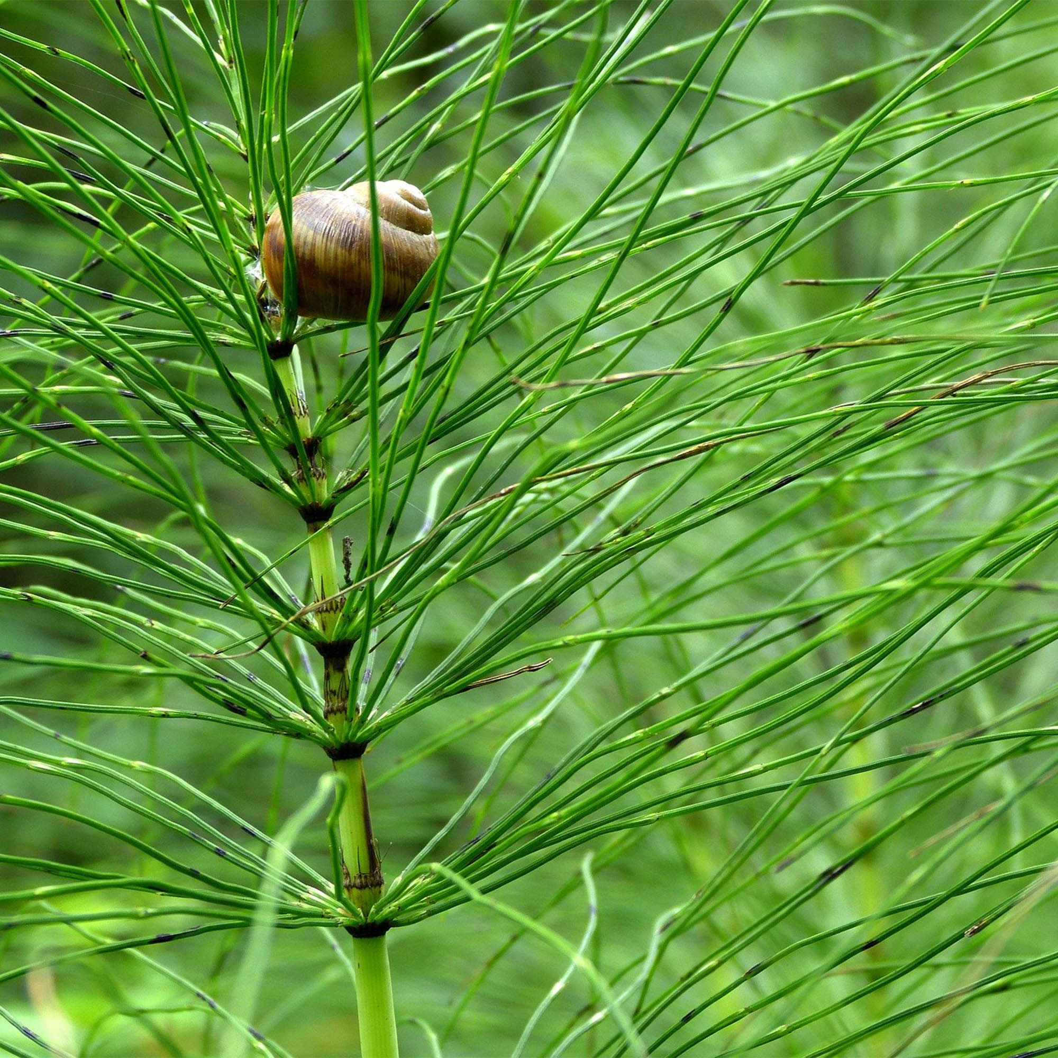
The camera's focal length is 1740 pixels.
- For my lab report, what is the width of the snail shell near (350, 249)?
- 1.5 inches or so.
